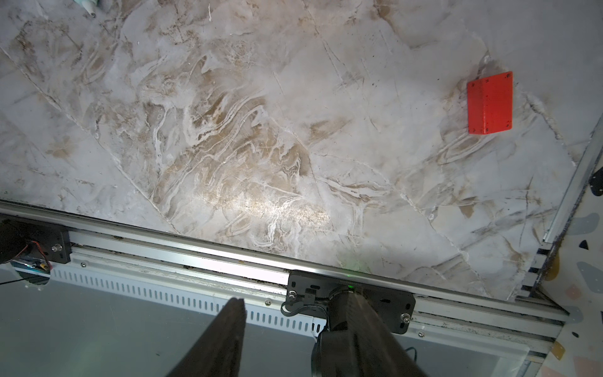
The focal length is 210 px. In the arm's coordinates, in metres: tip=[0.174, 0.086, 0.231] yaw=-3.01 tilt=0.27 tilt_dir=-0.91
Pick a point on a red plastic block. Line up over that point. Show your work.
Red plastic block: at (488, 90)
Going straight down, the gripper lands at: (319, 188)
Offset right in the image ≈ 0.182 m
Offset up in the image ≈ 0.115 m
Image right, in the arm's axes = (cos(yaw), sin(yaw)) = (cos(-3.01), sin(-3.01)) = (-0.991, -0.131)
Image up, in the arm's axes = (-sin(yaw), cos(yaw)) = (0.131, -0.991)
Move = offset right × image right + offset up × image up = 0.182 × (-0.991, -0.131) + 0.115 × (0.131, -0.991) = (-0.165, -0.138) m
Goal = tip + move = (0.174, 0.086) + (-0.165, -0.138) = (0.009, -0.052) m
Length of the move = √((-0.165)² + (-0.138)²) = 0.215 m
Lined up before moving (within 0.02 m)? 0.215 ≥ 0.02, so no
